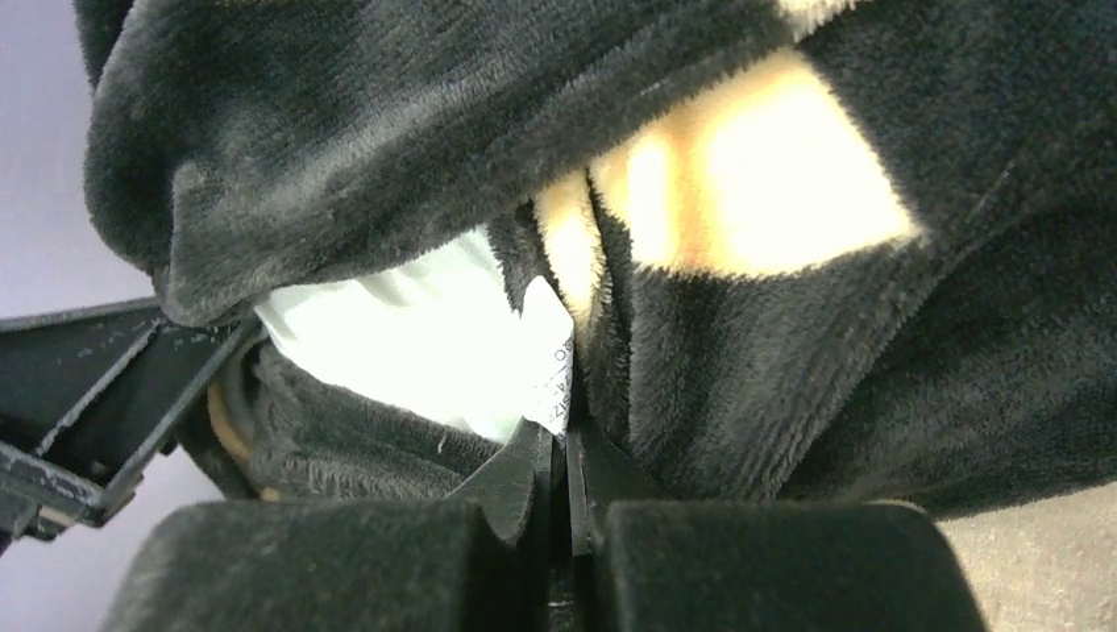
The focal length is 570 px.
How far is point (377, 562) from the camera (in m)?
0.033
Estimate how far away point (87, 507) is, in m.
0.172
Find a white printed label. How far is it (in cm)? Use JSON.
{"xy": [544, 319], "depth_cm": 12.3}
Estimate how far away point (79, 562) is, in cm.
54.3
